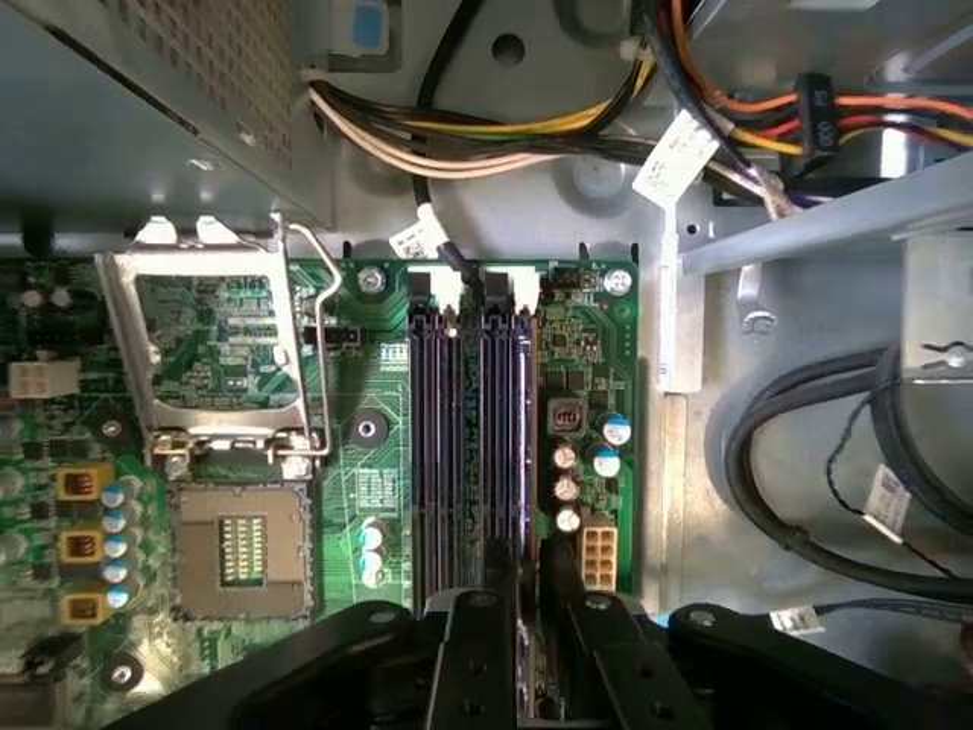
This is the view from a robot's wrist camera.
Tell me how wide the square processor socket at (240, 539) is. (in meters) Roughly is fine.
0.04 m.
